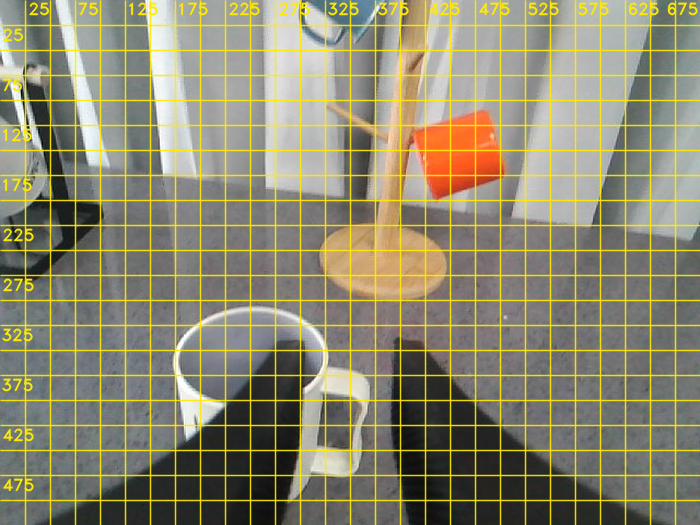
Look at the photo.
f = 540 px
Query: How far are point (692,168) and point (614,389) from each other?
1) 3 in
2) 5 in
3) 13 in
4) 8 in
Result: 3
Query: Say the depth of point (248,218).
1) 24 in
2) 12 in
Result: 1
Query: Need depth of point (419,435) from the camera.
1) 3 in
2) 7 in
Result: 1
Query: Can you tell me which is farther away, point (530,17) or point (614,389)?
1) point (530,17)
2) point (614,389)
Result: 1
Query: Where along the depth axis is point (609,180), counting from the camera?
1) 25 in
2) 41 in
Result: 1
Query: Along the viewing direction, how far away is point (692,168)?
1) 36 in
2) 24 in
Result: 2
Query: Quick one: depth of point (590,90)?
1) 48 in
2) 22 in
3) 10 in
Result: 2
